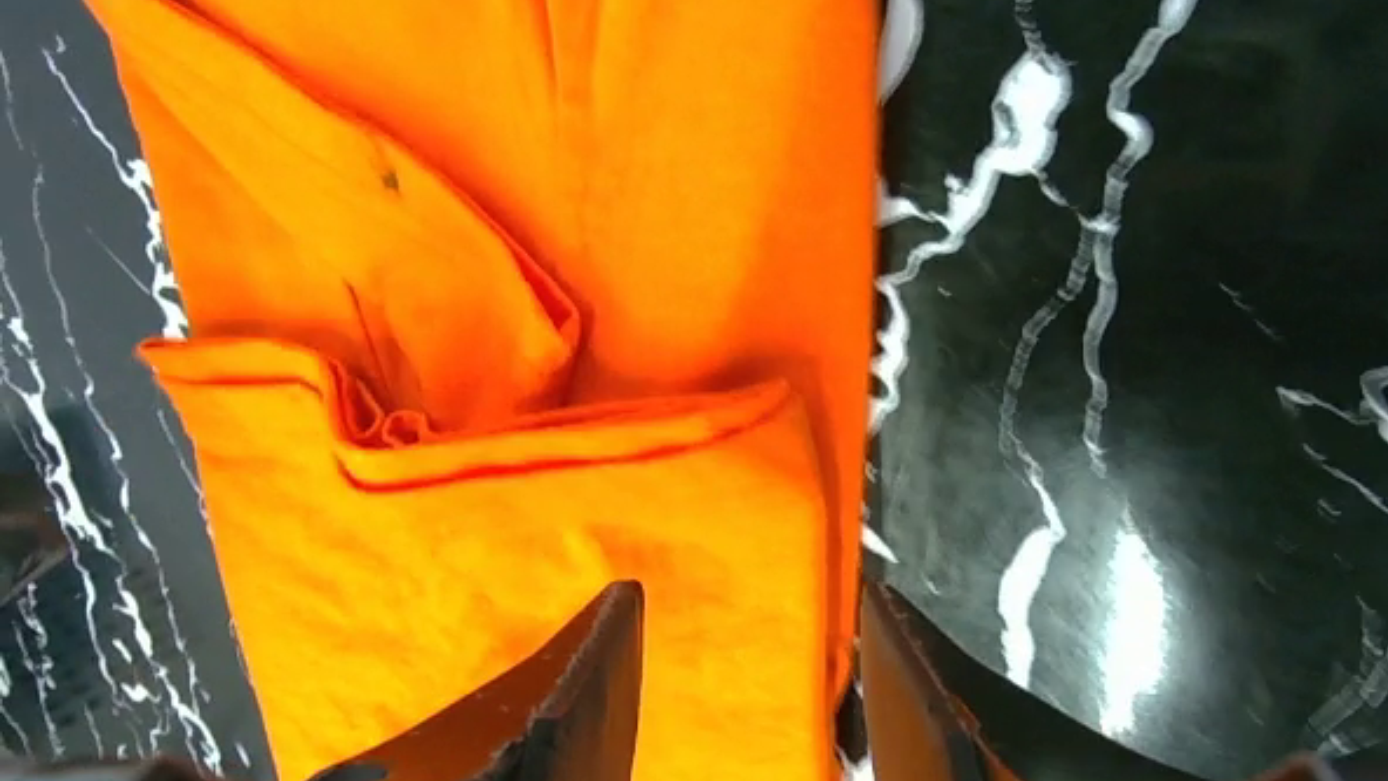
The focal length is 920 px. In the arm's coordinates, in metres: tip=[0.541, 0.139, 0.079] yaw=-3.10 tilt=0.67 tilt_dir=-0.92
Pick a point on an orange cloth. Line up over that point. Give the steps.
Orange cloth: at (519, 174)
Spot straight below the gripper: (871, 479)
Gap right in the picture ≈ -0.081 m
Gap up in the picture ≈ 0.064 m
Picture right, in the arm's axes = (cos(yaw), sin(yaw)) = (cos(-3.10), sin(-3.10)) = (-0.999, -0.042)
Picture up, in the arm's axes = (-sin(yaw), cos(yaw)) = (0.042, -0.999)
Move = gap right × picture right + gap up × picture up = -0.081 × (-0.999, -0.042) + 0.064 × (0.042, -0.999) = (0.084, -0.061) m
Goal = tip + move = (0.541, 0.139) + (0.084, -0.061) = (0.625, 0.078) m
Length of the move = √(0.084² + (-0.061)²) = 0.104 m
Lined up already (within 0.02 m)? 0.104 ≥ 0.02, so no
